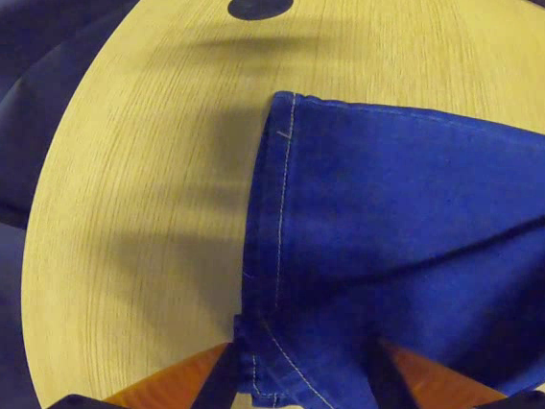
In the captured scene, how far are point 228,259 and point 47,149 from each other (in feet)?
0.64

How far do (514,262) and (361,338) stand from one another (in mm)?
104

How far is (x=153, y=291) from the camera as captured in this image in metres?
0.17

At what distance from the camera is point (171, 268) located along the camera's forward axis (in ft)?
0.55

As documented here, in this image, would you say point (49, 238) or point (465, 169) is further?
point (49, 238)

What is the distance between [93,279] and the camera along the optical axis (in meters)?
0.17

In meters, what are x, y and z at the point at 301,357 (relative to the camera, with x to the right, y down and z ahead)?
(0.013, 0.088, 0.137)

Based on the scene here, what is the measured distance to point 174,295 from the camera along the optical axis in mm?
164

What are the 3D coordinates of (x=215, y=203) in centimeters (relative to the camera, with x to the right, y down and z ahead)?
(-3.3, -0.1, 17.2)

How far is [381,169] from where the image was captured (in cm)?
16.1

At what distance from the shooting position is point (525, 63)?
163 mm

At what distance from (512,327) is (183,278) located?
0.641 ft

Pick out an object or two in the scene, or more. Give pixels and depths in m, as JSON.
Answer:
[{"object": "jeans", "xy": [440, 243], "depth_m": 0.147}, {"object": "wooden table", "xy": [153, 177], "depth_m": 0.181}]

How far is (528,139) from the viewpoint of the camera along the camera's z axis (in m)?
0.15

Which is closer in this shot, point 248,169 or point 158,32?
point 248,169

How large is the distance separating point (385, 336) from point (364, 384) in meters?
0.03

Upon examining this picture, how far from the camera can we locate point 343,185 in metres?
0.16

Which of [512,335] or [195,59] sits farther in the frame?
[195,59]
